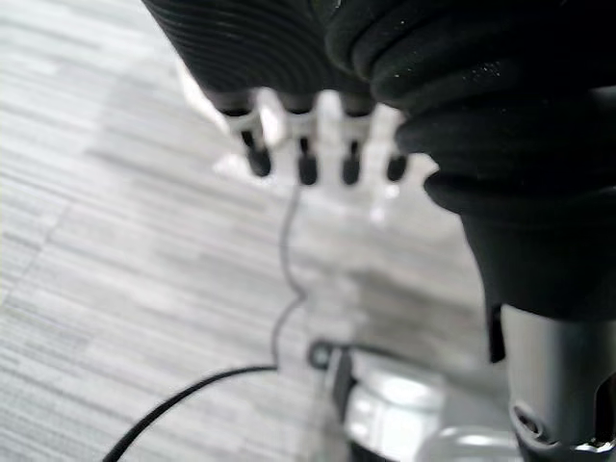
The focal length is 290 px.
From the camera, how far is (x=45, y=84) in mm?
672

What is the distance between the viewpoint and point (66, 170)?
0.60m

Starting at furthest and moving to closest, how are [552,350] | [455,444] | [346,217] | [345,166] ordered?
1. [346,217]
2. [455,444]
3. [345,166]
4. [552,350]

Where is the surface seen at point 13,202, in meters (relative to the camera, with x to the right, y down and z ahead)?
(-0.600, -0.072, 0.572)

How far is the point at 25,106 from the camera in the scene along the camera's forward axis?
0.65 meters

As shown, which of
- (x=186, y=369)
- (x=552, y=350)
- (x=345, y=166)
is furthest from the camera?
(x=186, y=369)

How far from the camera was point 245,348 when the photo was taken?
0.52 metres

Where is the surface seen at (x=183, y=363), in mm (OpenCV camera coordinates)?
(-231, 216, 504)

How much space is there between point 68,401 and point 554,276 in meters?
0.66

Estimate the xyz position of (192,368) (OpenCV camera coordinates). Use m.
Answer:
(-0.214, 0.224, 0.504)

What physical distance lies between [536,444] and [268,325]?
49.1 centimetres

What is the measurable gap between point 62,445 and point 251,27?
652mm

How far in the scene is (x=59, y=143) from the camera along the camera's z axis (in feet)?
2.04

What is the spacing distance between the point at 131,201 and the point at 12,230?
8.63 inches

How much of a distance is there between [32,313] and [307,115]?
2.137ft

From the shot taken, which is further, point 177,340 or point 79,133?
point 79,133

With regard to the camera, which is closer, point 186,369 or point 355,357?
point 355,357

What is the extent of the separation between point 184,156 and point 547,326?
27.33 inches

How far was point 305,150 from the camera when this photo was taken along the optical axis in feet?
0.55

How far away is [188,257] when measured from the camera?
56.3cm

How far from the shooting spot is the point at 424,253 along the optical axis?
0.60 meters

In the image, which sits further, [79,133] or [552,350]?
[79,133]

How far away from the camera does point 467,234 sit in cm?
6.7
